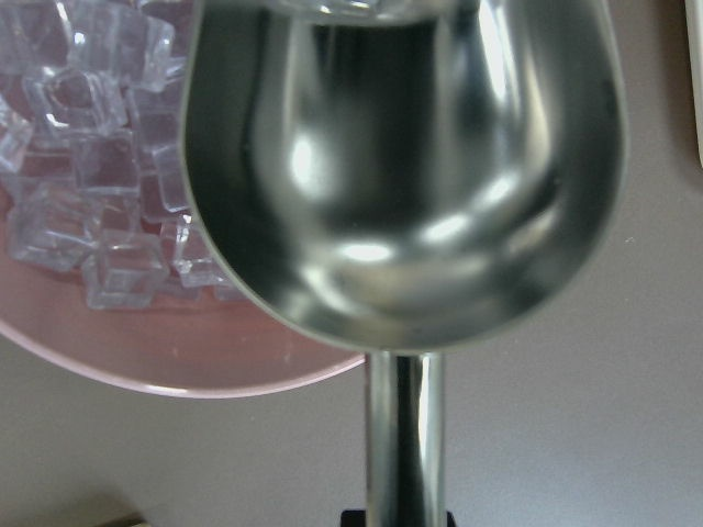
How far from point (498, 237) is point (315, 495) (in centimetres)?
22.0

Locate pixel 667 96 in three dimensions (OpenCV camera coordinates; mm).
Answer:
(169, -89, 272)

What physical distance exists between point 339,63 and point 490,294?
0.07 metres

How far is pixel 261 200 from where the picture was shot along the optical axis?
0.417 feet

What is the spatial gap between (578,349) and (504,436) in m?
0.07

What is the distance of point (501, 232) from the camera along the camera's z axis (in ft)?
0.43

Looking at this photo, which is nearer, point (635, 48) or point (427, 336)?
point (427, 336)

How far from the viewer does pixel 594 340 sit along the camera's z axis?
299 millimetres

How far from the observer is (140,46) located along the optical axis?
0.533ft

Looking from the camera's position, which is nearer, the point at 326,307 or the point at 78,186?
the point at 326,307

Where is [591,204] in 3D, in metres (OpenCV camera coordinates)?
(0.057, -0.014, 0.122)

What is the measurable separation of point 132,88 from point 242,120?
0.217 feet

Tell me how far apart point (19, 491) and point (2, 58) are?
21.9cm

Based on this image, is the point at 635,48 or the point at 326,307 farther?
the point at 635,48

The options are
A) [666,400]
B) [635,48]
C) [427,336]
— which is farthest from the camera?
[666,400]

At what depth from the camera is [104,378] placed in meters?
0.16

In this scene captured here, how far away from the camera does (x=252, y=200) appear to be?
125 mm

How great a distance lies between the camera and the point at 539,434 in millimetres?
307

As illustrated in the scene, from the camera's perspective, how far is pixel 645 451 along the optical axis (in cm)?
32.3

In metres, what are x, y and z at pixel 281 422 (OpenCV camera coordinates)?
(-0.039, 0.088, 0.277)

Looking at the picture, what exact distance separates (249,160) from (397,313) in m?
0.05

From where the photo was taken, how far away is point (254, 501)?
0.934 ft

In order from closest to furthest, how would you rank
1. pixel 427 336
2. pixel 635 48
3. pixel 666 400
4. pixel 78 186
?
1. pixel 427 336
2. pixel 78 186
3. pixel 635 48
4. pixel 666 400
